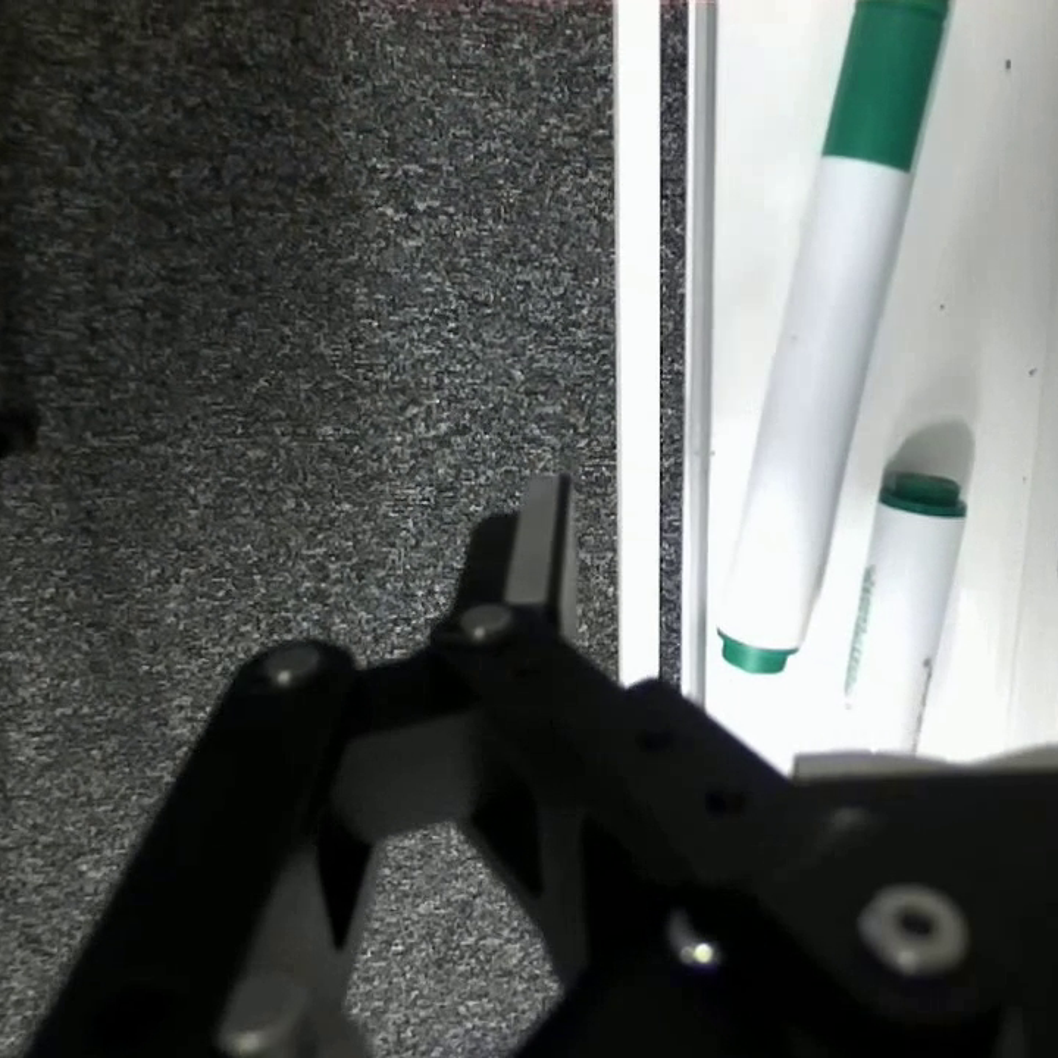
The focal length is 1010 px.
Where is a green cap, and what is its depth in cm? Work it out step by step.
Location: (925, 494)
Opposite edges: (885, 486), (965, 502)
Span in the image = sqrt((965 - 885)^2 + (502 - 486)^2) = 82 px
Real span: about 1.6 cm
Depth = focal length * real span / span in the image = 1010 * 1.6 / 82 = 19.7 cm
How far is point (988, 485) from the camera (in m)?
0.208
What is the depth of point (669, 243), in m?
0.821
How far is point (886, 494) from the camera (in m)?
0.202
